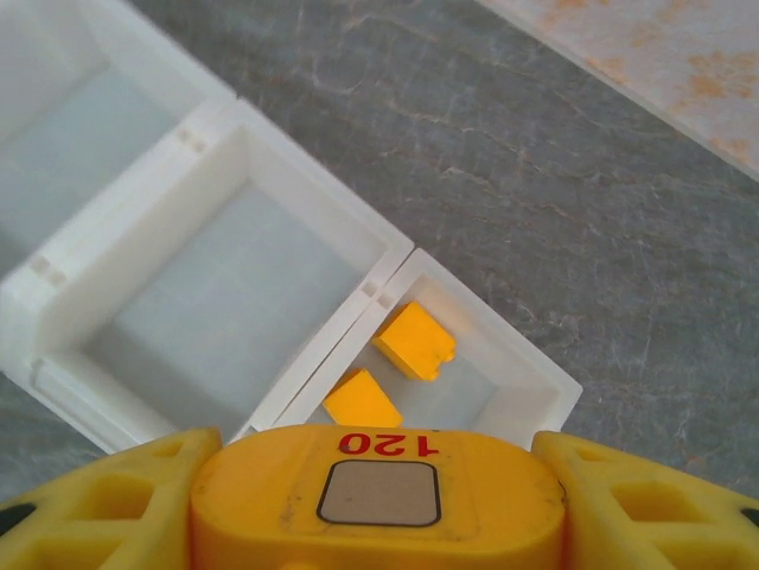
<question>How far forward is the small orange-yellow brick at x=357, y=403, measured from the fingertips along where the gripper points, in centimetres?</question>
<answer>14.1</answer>
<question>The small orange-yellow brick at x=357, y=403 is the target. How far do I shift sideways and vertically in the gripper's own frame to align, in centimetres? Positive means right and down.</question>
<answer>(-1.6, 10.8)</answer>
